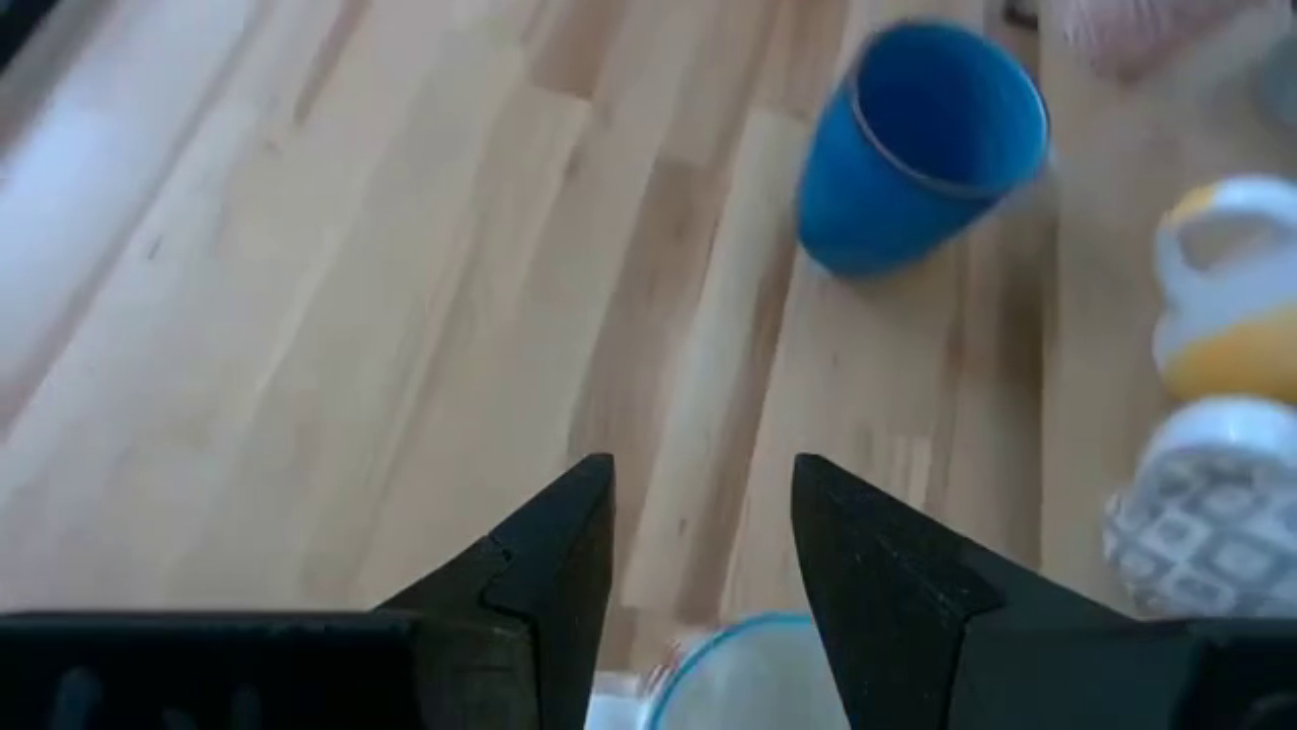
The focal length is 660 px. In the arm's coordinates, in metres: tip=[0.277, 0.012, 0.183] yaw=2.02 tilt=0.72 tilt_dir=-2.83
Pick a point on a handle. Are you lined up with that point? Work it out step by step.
Handle: pixel (1259, 195)
Where the gripper would land if lowered vertically: (624, 569)
Gap right in the image ≈ 0.218 m
Gap up in the image ≈ 0.121 m
Image right, in the arm's axes = (cos(yaw), sin(yaw)) = (cos(2.02), sin(2.02)) = (-0.434, 0.901)
Image up, in the arm's axes = (-sin(yaw), cos(yaw)) = (-0.901, -0.434)
Move = gap right × image right + gap up × image up = 0.218 × (-0.434, 0.901) + 0.121 × (-0.901, -0.434) = (-0.204, 0.144) m
New position = tip + move = (0.277, 0.012) + (-0.204, 0.144) = (0.073, 0.156) m
Length of the move = √((-0.204)² + 0.144²) = 0.250 m
Lined up (within 0.02 m)? 0.250 ≥ 0.02, so no
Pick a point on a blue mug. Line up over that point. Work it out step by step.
Blue mug: pixel (929, 142)
Where the gripper would land if lowered vertically: (624, 569)
Gap right in the image ≈ 0.143 m
Gap up in the image ≈ 0.197 m
Image right, in the arm's axes = (cos(yaw), sin(yaw)) = (cos(2.02), sin(2.02)) = (-0.434, 0.901)
Image up, in the arm's axes = (-sin(yaw), cos(yaw)) = (-0.901, -0.434)
Move = gap right × image right + gap up × image up = 0.143 × (-0.434, 0.901) + 0.197 × (-0.901, -0.434) = (-0.240, 0.043) m
New position = tip + move = (0.277, 0.012) + (-0.240, 0.043) = (0.037, 0.055) m
Length of the move = √((-0.240)² + 0.043²) = 0.244 m
Lined up to begin with (within 0.02 m)? 0.244 ≥ 0.02, so no
